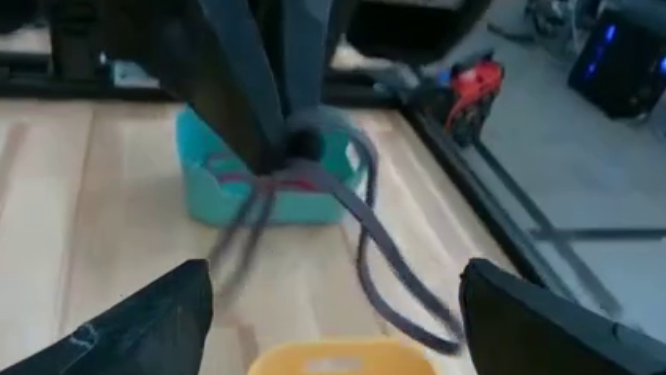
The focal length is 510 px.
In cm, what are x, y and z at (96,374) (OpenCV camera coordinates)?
(-2.8, 2.2, 5.8)

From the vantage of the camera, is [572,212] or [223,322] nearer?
[223,322]

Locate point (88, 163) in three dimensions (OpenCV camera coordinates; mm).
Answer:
(-215, -21, 435)

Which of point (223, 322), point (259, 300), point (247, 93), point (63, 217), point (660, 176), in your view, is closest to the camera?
point (247, 93)

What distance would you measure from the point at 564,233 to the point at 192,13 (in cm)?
207.2

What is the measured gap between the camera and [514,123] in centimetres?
265.2

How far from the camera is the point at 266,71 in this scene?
108mm

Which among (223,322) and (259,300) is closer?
(223,322)

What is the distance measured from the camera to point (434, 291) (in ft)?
1.304

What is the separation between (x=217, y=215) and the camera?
1.307 ft

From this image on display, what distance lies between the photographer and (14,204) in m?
0.378

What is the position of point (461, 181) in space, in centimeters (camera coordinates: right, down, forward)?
(12.6, -0.6, 51.7)

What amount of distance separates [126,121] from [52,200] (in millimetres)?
136

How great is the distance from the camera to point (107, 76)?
517 mm

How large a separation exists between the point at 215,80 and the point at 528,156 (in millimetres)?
2465

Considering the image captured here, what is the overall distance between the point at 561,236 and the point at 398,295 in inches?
69.10

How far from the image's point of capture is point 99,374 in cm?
5.8

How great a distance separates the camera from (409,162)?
21.38 inches

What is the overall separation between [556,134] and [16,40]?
8.402 ft

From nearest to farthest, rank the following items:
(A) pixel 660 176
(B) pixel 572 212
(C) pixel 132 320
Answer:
1. (C) pixel 132 320
2. (B) pixel 572 212
3. (A) pixel 660 176

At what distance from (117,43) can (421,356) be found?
214mm

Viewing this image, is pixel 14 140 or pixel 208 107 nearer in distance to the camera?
pixel 208 107

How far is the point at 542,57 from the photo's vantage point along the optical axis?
3578 millimetres
